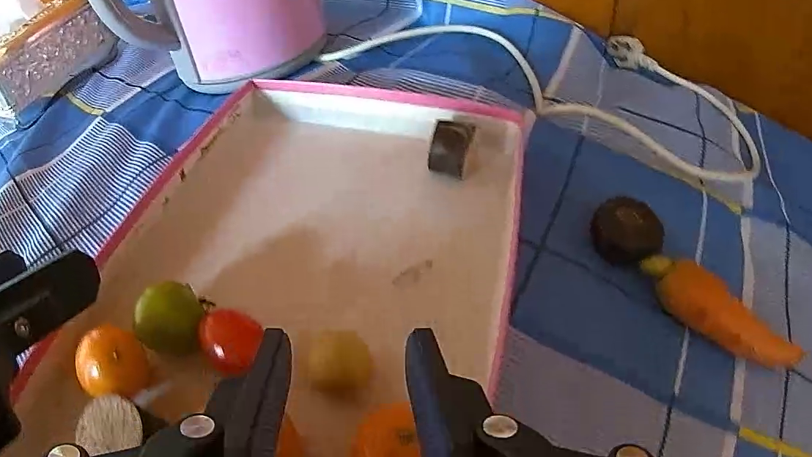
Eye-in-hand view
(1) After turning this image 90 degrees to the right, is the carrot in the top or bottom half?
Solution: Bottom
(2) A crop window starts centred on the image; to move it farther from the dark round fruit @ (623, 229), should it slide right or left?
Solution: Left
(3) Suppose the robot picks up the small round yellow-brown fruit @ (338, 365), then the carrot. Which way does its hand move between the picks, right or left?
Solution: Right
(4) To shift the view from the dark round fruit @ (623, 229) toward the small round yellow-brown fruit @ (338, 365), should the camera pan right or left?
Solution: Left
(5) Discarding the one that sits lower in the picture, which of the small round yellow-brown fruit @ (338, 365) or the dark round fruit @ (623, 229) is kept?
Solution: The dark round fruit
